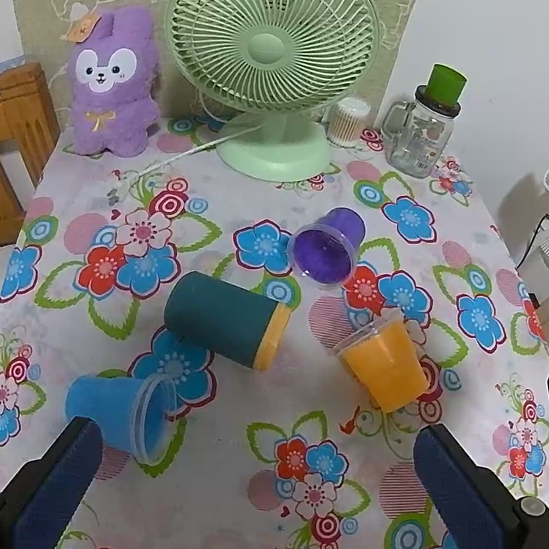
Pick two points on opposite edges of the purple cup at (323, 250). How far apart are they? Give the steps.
Physical size ≈ 9.1 cm
Opposite edges: (310, 279), (345, 208)
Apparent size = √((345 - 310)² + (279 - 208)²) = 79 px
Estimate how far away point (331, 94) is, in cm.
35.6
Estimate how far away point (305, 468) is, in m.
0.321
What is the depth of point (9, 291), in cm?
37.7
